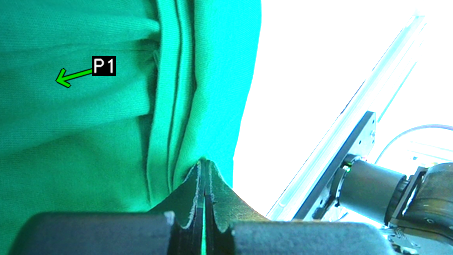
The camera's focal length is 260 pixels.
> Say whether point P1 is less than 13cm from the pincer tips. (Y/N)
Y.
